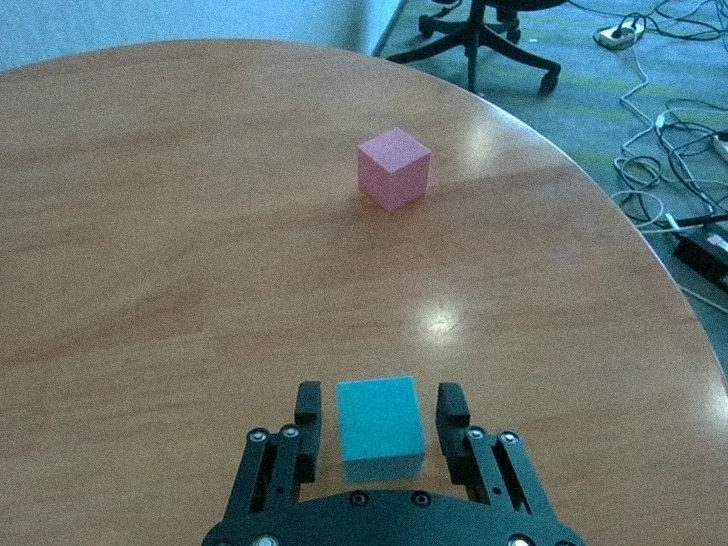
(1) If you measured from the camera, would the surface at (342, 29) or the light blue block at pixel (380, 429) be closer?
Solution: The light blue block at pixel (380, 429).
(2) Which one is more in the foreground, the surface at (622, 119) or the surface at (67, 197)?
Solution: The surface at (67, 197).
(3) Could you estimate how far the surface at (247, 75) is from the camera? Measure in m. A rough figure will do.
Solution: 0.38 m.
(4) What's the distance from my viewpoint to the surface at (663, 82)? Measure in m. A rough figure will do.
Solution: 1.70 m.
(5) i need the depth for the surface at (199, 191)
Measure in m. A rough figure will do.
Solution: 0.30 m.
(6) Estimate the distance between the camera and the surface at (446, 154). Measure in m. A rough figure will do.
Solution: 0.31 m.
